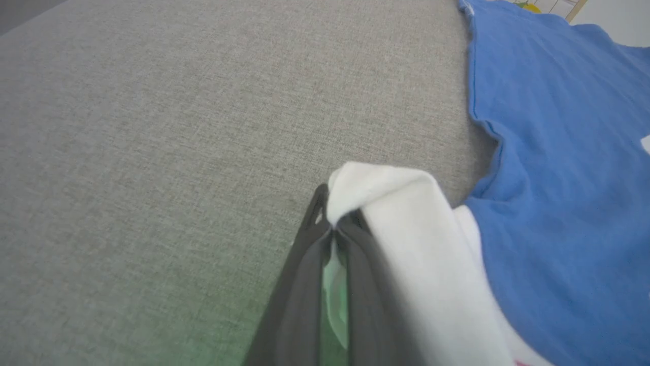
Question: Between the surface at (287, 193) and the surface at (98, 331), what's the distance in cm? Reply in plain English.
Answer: It's about 8.6 centimeters.

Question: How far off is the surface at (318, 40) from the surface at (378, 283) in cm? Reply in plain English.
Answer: The distance is about 16.6 centimeters.

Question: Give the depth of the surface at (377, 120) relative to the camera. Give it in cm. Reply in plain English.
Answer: 13.9 centimeters or so.

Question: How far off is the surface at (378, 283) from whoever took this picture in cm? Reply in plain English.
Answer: Roughly 6.5 centimeters from the viewpoint.

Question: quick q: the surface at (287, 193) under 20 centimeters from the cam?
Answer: yes

